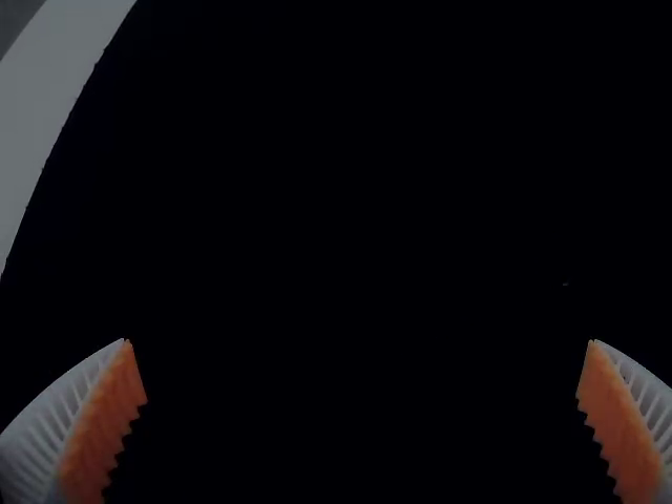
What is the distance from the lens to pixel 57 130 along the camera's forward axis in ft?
1.275

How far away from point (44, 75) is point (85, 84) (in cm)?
10.6

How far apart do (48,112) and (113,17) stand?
0.485 ft

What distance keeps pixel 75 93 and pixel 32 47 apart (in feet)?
0.588

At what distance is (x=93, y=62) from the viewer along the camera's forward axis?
0.439 m

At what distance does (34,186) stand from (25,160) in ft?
0.136

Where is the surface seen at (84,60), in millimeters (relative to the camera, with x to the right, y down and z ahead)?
(-262, -188, 446)

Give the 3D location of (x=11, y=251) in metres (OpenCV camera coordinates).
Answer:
(-0.229, -0.007, 0.305)

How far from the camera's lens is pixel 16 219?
33.9 centimetres

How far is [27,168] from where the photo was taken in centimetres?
36.9

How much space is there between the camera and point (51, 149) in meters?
0.376

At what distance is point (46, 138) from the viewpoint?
38.7 centimetres

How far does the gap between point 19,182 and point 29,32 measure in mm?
309

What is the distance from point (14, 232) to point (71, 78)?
176 mm

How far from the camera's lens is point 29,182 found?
35.9cm

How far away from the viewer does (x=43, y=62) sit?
466 mm

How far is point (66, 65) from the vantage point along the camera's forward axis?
0.448m

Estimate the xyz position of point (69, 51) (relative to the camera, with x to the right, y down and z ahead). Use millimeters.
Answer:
(-294, -209, 464)
